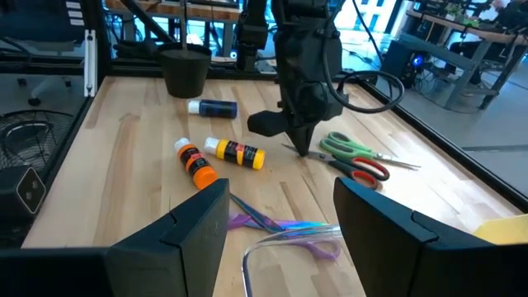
Query: Which direction word would guide someone correctly about where the yellow paint bottle at pixel (229, 151) is relative to the green-handled scissors at pixel (336, 143), right or left?
Result: Left
Query: Which side of the green-handled scissors at pixel (336, 143) is its far side from the gripper, left or right, as the camera sees it?
Result: Right
Query: Should the photographer's focus distance for the purple scissors at pixel (265, 222) be set nearer or farther compared with that for the green-handled scissors at pixel (336, 143)?
Result: Nearer
